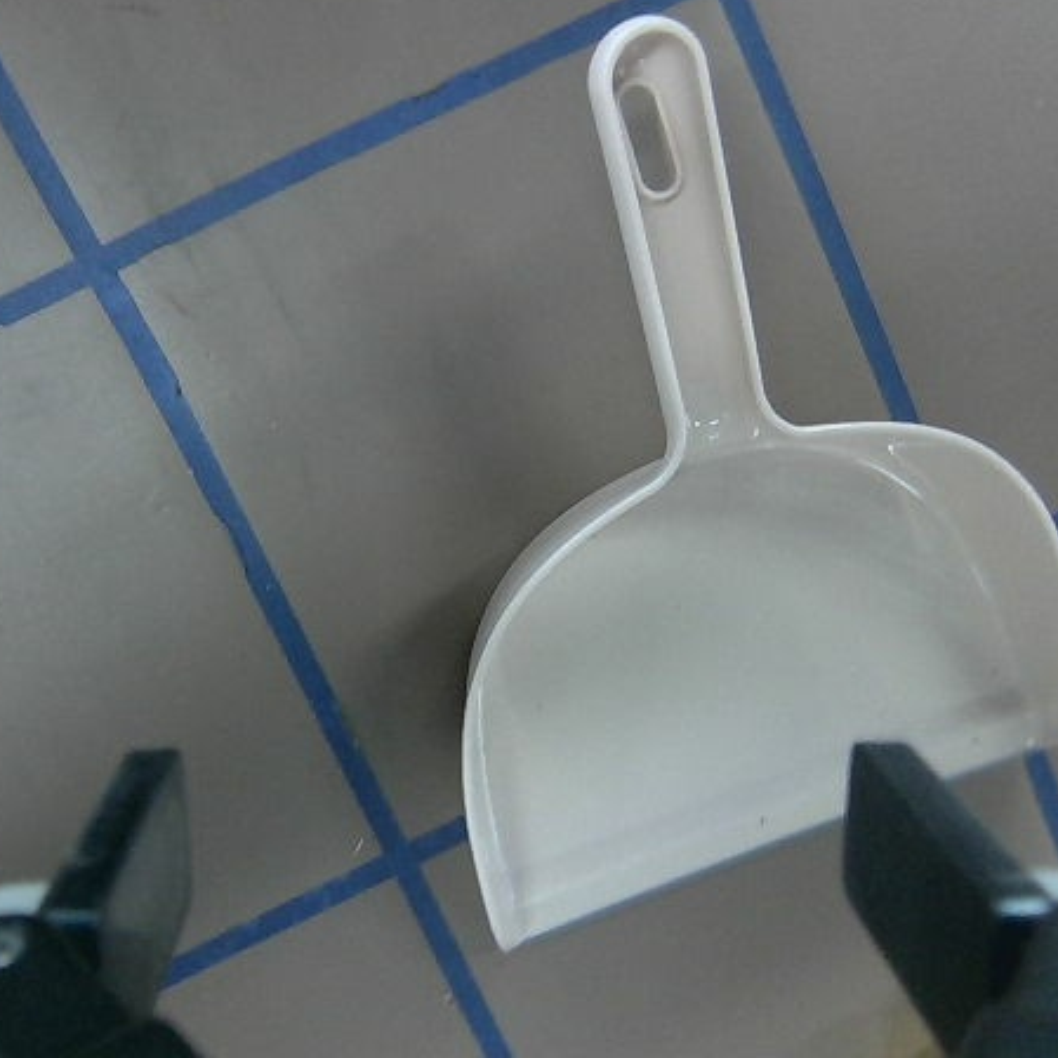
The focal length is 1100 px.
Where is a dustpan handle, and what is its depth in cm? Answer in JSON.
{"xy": [649, 78], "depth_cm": 35.6}
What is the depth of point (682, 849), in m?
0.417
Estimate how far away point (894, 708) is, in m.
0.419
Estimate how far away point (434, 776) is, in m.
0.408
